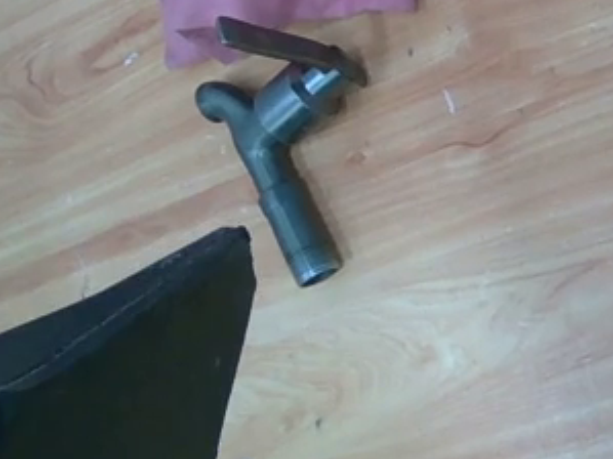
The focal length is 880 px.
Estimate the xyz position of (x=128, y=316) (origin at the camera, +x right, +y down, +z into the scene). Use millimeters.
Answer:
(-20, 10, 111)

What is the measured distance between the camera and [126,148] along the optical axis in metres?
0.465

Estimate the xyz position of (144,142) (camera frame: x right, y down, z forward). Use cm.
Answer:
(-7.6, -4.4, 45.8)

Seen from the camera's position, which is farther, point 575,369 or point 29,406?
point 575,369

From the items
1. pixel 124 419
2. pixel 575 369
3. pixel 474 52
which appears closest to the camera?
pixel 124 419

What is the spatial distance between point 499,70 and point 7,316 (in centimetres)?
29.9

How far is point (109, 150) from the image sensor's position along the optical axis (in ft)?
1.546

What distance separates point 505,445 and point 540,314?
0.054 metres

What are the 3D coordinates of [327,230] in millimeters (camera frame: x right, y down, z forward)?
(11, 0, 393)

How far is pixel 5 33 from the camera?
516 millimetres

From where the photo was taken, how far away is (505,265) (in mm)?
350

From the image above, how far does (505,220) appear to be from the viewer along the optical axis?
1.147 feet

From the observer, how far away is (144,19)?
460mm

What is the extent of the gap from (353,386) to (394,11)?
0.533 feet

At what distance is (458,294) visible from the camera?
1.185 ft

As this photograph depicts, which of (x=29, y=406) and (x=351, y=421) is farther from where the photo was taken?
(x=351, y=421)

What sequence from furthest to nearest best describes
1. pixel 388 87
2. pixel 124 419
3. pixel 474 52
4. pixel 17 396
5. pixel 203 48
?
pixel 203 48, pixel 388 87, pixel 474 52, pixel 124 419, pixel 17 396

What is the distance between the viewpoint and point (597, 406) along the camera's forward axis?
32.8cm

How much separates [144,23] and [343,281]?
0.563 feet

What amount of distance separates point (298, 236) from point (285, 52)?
7.8 cm

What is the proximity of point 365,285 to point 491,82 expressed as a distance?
0.336 feet

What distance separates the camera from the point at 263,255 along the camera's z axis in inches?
16.42

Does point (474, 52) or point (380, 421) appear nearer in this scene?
point (474, 52)
